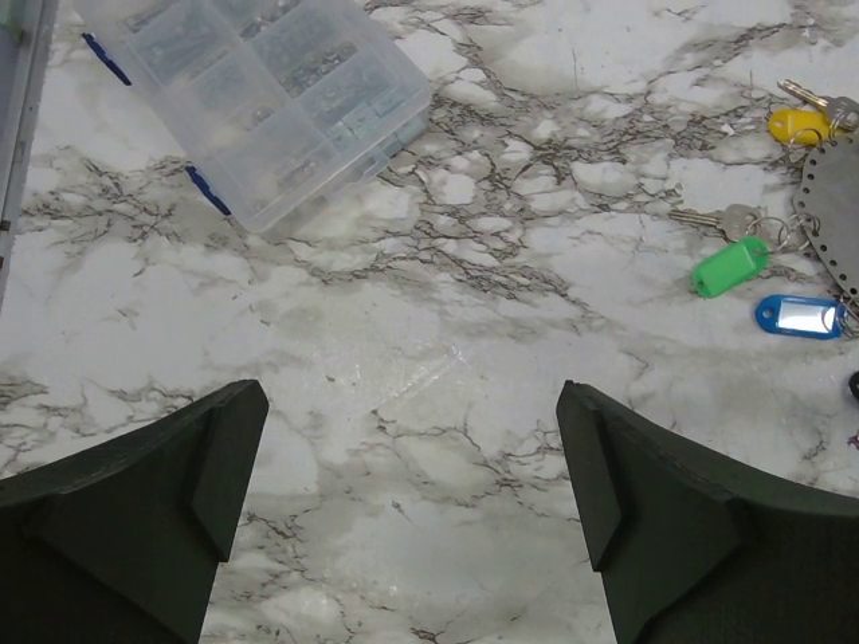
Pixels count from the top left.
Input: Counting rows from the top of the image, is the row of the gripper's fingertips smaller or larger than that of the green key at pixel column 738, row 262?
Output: Larger.
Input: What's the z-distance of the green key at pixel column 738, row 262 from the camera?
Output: About 29.8 cm.
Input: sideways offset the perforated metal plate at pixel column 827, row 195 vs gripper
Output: 24.3 cm right.
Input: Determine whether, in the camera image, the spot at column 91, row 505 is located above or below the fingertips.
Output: Below.
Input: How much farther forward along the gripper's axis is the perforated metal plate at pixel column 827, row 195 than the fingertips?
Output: About 17.9 cm.
